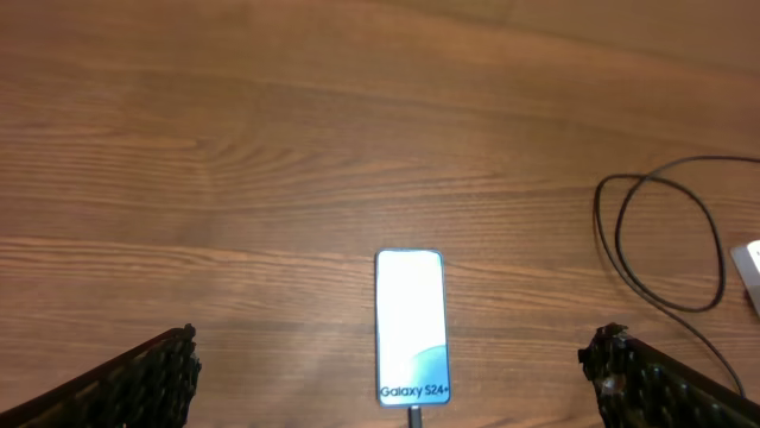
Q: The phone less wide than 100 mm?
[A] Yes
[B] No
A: A
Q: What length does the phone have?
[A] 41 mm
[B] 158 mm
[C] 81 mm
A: B
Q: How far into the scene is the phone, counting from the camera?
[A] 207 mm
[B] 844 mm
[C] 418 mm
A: C
